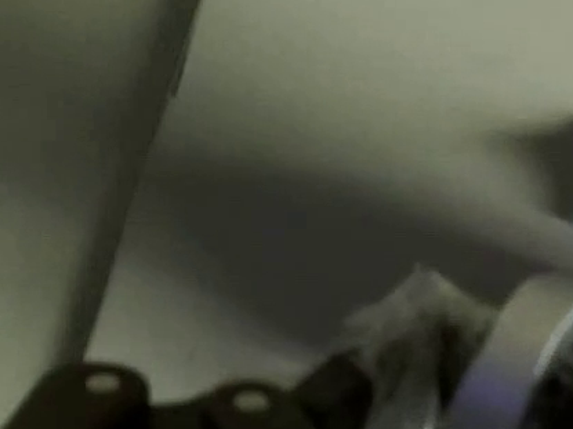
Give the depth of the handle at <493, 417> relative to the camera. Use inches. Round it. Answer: I'd estimate 6 inches.
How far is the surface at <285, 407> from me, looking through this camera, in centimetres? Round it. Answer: That's 12 centimetres.
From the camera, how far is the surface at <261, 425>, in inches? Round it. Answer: Roughly 5 inches from the viewpoint.
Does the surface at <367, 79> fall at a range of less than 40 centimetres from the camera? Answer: yep
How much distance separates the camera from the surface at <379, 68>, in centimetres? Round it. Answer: Depth: 19 centimetres.
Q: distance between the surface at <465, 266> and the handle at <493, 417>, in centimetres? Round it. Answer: Around 5 centimetres, point to point.
